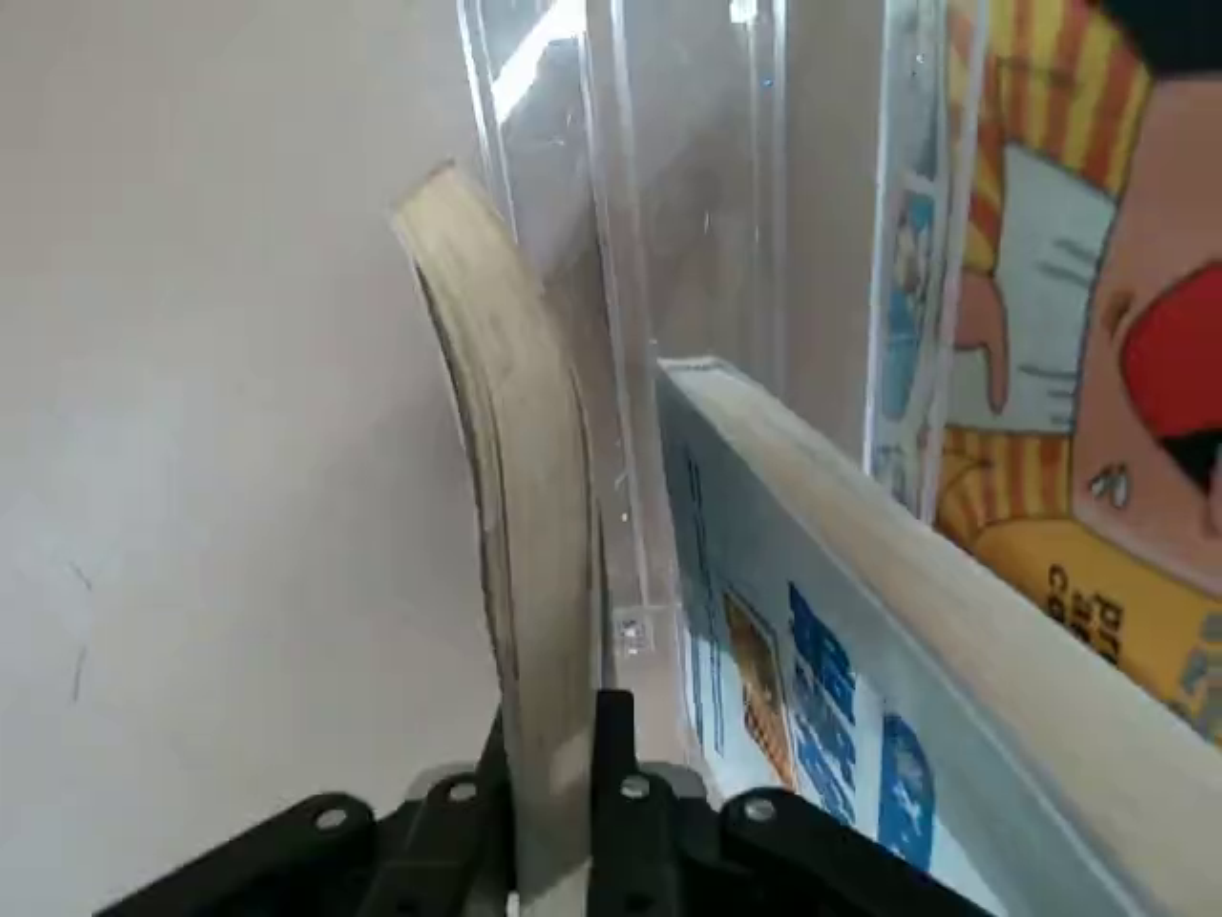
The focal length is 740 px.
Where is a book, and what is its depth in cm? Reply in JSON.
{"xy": [503, 344], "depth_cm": 11.2}
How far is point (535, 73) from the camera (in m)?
0.284
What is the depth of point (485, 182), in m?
0.303
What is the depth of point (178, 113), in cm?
29.0
